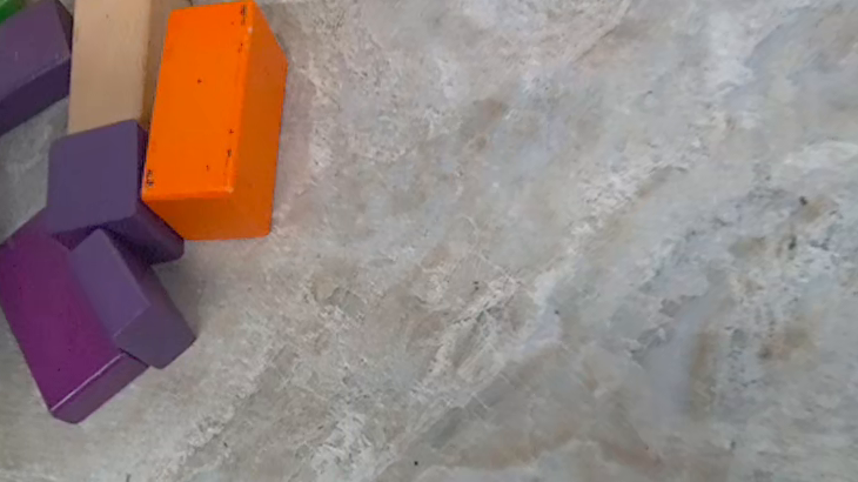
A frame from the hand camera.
teleop here, will the orange block @ (218,109) fit between the pads at 2 cm open?

no

